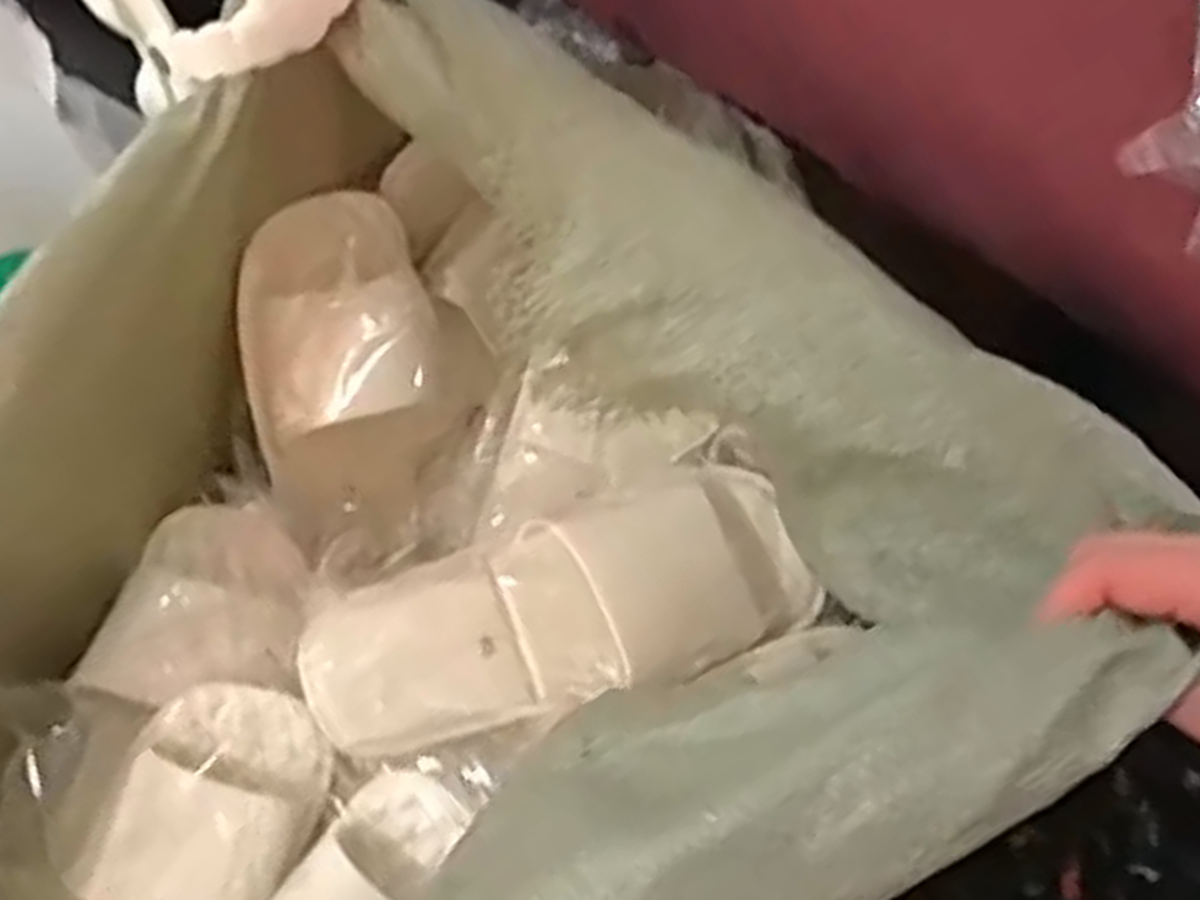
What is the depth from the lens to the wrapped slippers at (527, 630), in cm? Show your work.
Edge pixels: (306, 700), (793, 543)
Physical size across the line of sight ≈ 26.6 cm
Apparent size = sqrt((793 - 306)^2 + (700 - 543)^2) = 512 px
Focal length ≈ 1160 px
Distance = focal length * physical size / apparent size = 1160 * 26.6 / 512 = 60.3 cm
